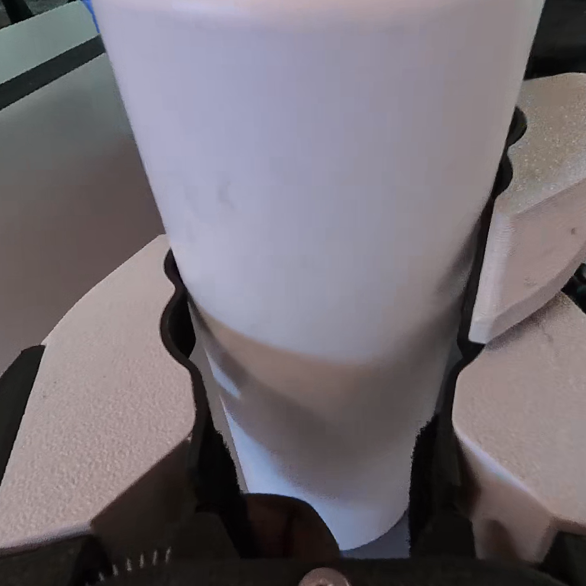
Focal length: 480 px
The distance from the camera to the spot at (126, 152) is 15.8 in.
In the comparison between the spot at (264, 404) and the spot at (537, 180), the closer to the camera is the spot at (537, 180).
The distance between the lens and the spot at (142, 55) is 2.5 in.
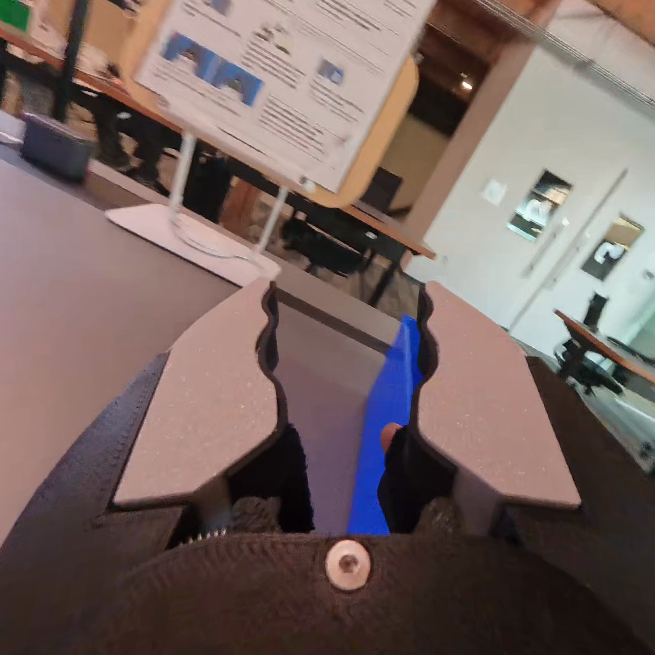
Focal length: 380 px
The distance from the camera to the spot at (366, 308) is 27.7 in.
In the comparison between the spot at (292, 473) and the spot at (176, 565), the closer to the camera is the spot at (176, 565).
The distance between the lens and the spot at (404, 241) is 66.6 in.
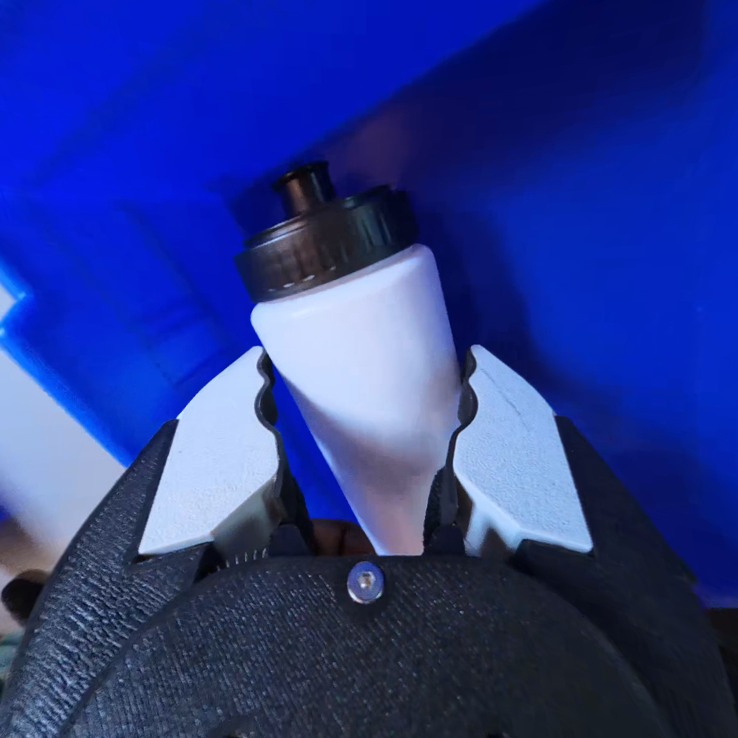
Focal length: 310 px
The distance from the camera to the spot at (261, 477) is 2.8 in.
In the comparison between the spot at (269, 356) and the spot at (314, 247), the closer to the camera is the spot at (314, 247).
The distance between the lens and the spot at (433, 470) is 4.9 in.
